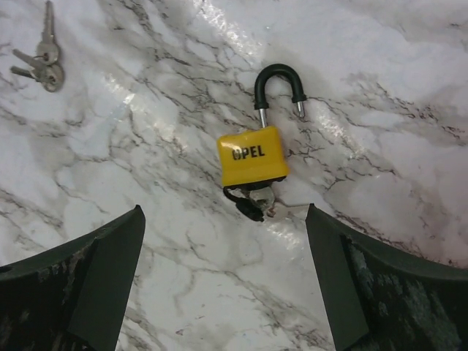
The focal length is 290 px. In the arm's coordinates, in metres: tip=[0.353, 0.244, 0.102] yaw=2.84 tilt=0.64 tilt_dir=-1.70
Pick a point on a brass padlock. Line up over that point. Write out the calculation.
Brass padlock: at (251, 155)
Where the gripper would land: (236, 186)
Offset right in the image ≈ 0.010 m
Offset up in the image ≈ 0.022 m
Image right, in the arm's axes = (cos(yaw), sin(yaw)) = (cos(2.84), sin(2.84)) = (-0.955, 0.297)
Image up, in the arm's axes = (-sin(yaw), cos(yaw)) = (-0.297, -0.955)
Move = offset right * image right + offset up * image up = 0.010 * (-0.955, 0.297) + 0.022 * (-0.297, -0.955) = (-0.016, -0.018) m
Goal = tip + move = (0.353, 0.244) + (-0.016, -0.018) = (0.337, 0.226) m
Distance to move = sqrt((-0.016)^2 + (-0.018)^2) = 0.024 m
Lined up before moving (within 0.02 m)? 0.024 >= 0.02, so no
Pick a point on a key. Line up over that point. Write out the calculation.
Key: at (47, 50)
Where the gripper would land: (236, 186)
Offset right in the image ≈ -0.149 m
Offset up in the image ≈ 0.098 m
Image right, in the arm's axes = (cos(yaw), sin(yaw)) = (cos(2.84), sin(2.84)) = (-0.955, 0.297)
Image up, in the arm's axes = (-sin(yaw), cos(yaw)) = (-0.297, -0.955)
Move = offset right * image right + offset up * image up = -0.149 * (-0.955, 0.297) + 0.098 * (-0.297, -0.955) = (0.113, -0.138) m
Goal = tip + move = (0.353, 0.244) + (0.113, -0.138) = (0.466, 0.106) m
Distance to move = sqrt(0.113^2 + (-0.138)^2) = 0.178 m
Lined up before moving (within 0.02 m)? 0.178 >= 0.02, so no
